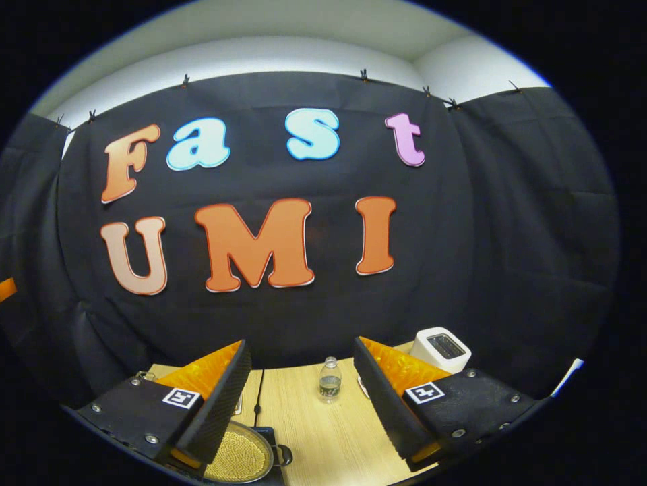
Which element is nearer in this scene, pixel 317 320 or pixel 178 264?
pixel 178 264

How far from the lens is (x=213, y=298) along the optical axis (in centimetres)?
63.3

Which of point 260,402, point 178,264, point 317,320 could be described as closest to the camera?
point 260,402

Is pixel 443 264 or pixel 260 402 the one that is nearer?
pixel 260 402

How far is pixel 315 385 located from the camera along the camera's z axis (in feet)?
1.87

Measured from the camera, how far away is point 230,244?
0.62 metres

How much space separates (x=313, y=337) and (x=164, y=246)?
64.7 centimetres

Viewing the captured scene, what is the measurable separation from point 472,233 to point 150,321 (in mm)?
1502

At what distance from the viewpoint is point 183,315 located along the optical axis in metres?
0.61

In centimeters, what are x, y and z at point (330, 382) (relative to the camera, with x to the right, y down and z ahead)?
(3.1, 40.3, 44.8)

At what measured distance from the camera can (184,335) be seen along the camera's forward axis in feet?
2.05

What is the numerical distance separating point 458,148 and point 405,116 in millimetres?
353

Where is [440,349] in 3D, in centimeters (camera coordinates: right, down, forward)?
(36.7, 35.6, 50.8)

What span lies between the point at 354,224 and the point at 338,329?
0.45 metres

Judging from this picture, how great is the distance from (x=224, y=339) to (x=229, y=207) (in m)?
0.54

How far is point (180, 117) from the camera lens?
20.32 inches

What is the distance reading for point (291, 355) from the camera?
0.73 m

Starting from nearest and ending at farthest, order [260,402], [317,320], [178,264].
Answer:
[260,402]
[178,264]
[317,320]

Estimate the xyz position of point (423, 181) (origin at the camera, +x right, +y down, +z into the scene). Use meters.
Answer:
(0.420, -0.287, 0.795)

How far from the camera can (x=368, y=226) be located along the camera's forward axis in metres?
0.73

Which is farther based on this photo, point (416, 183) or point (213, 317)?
point (416, 183)

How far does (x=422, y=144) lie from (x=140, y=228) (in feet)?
3.80

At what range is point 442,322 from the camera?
896 millimetres
